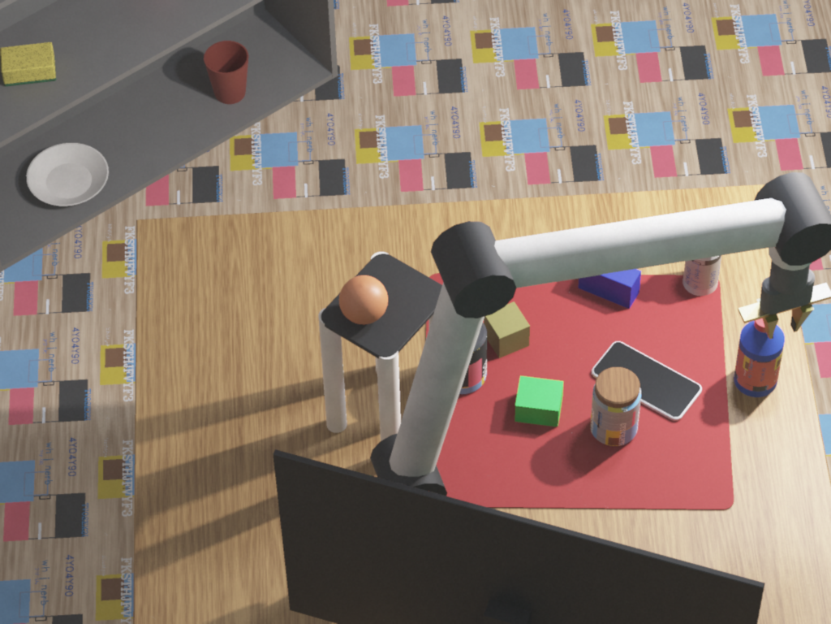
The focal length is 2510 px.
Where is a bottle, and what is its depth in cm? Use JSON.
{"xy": [758, 360], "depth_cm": 361.1}
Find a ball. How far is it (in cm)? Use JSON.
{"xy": [363, 300], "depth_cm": 339.0}
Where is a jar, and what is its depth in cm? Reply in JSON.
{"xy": [615, 406], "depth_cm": 355.2}
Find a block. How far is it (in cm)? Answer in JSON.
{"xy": [614, 286], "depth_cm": 375.6}
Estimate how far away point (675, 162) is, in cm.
483.1
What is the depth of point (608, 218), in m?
3.89
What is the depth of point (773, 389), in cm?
368.9
